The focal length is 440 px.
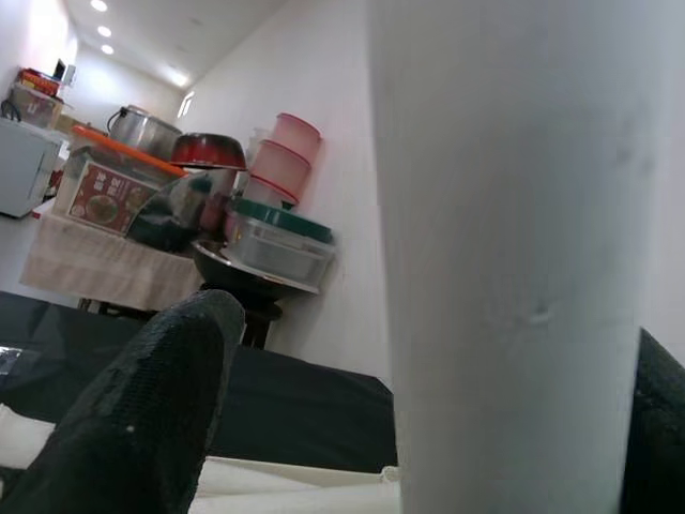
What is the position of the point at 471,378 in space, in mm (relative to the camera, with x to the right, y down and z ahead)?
(17, 17, 61)

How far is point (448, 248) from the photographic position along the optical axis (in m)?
0.06

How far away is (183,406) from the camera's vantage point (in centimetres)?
6.9

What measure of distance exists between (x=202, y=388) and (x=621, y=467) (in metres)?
0.07

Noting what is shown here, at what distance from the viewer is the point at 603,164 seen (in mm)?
51

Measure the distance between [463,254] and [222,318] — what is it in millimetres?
51

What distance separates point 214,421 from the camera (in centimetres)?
8.6

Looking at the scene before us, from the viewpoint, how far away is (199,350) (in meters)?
0.08

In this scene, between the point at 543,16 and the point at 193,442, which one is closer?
the point at 543,16

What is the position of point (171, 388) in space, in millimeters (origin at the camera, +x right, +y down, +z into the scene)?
(-27, 20, 66)

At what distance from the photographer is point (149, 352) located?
68mm

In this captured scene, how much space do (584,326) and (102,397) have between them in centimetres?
6.7

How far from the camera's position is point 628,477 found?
63 millimetres

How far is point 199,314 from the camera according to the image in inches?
3.21

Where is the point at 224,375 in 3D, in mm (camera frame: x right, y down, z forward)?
(-25, 23, 88)

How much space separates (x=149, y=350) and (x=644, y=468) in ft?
0.24

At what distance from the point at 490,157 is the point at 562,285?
0.02 m

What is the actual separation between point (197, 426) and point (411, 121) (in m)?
0.06

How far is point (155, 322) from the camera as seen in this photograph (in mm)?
80

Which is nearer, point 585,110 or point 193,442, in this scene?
point 585,110
